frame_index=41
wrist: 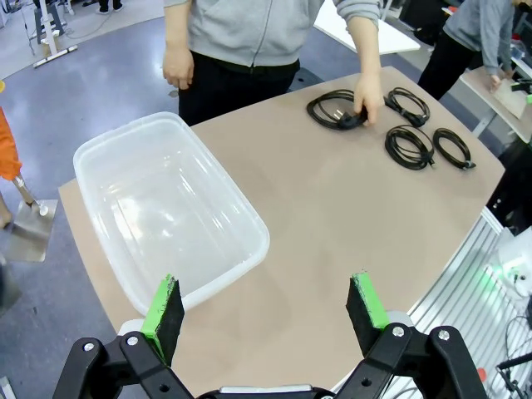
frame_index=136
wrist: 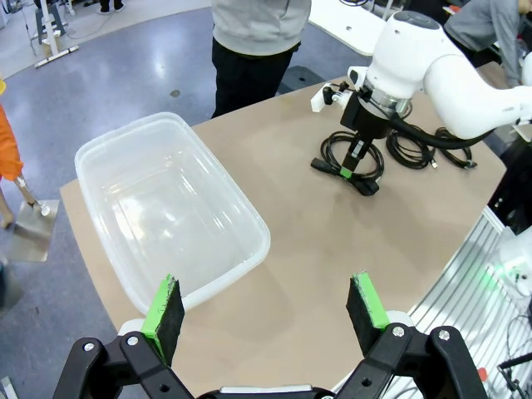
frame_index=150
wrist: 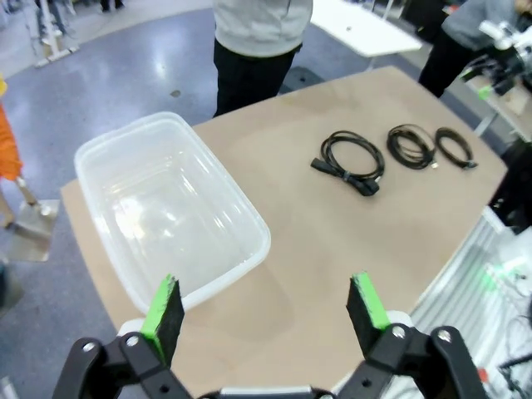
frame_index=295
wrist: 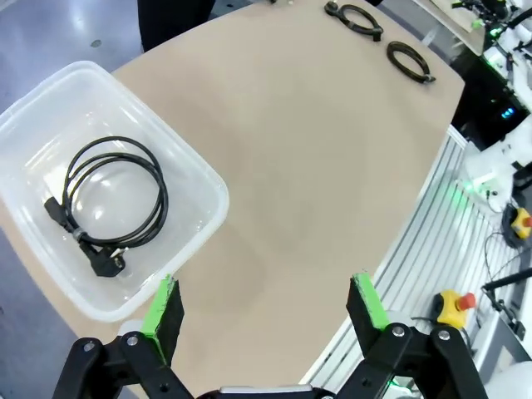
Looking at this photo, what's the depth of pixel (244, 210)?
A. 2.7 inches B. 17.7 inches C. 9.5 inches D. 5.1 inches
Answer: B.
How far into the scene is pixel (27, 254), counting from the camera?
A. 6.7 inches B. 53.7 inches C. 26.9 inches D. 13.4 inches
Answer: D.
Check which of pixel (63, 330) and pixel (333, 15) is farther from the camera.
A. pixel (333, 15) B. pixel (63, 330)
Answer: B.
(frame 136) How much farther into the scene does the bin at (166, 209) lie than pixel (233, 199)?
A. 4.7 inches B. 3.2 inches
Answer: B.
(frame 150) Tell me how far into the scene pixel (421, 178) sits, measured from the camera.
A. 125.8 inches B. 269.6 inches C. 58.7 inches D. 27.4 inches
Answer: D.
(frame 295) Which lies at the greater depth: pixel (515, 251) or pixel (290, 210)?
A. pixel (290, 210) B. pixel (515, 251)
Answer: B.
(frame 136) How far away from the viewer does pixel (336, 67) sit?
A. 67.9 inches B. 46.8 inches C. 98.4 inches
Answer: C.
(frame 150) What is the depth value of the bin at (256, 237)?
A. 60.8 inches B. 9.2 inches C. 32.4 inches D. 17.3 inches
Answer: D.
